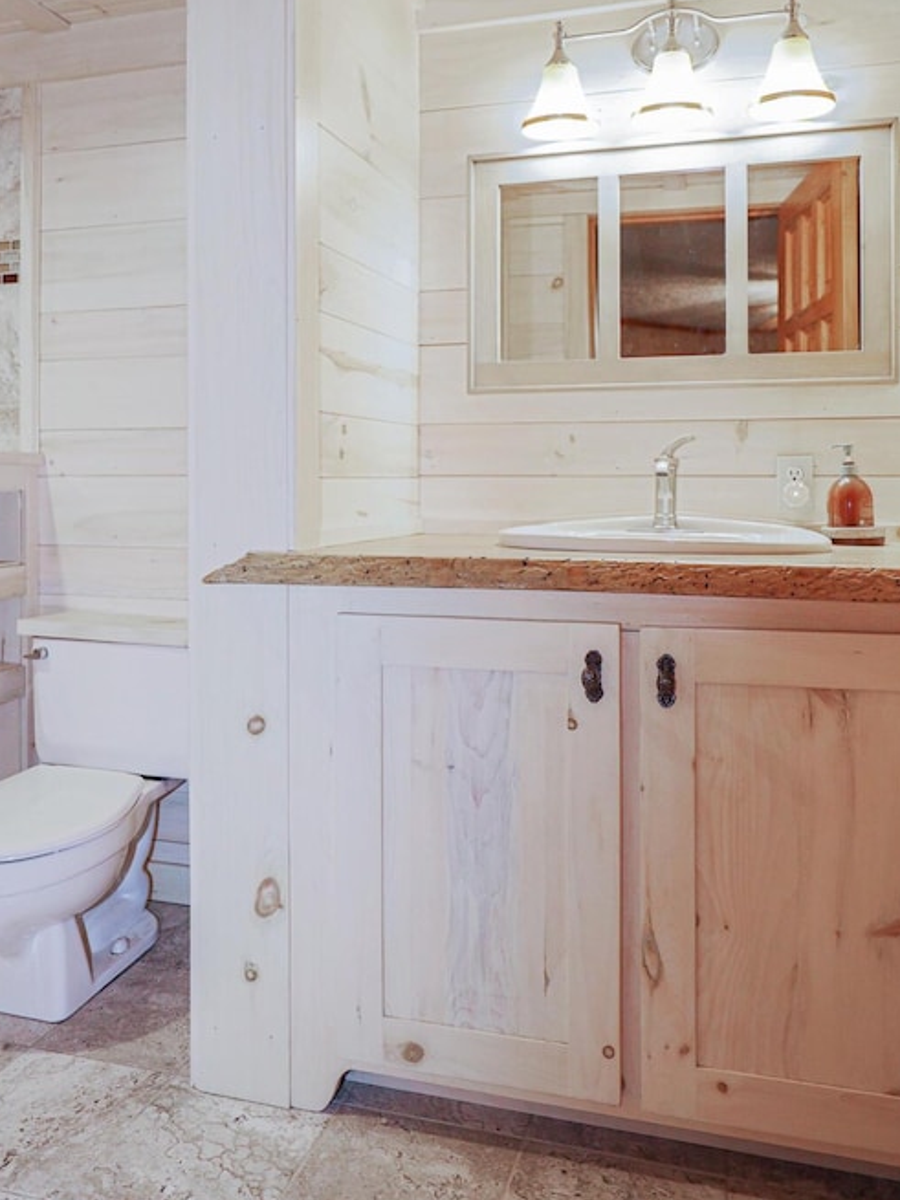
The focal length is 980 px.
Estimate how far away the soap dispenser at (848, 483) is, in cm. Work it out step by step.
Edge pixels: (847, 444), (852, 530)
Real span ≈ 16.1 cm
Apparent span = √((852 - 847)² + (530 - 444)²) = 86 px
Distance = focal length × real span / apparent span = 980 × 16.1 / 86 = 183.5 cm
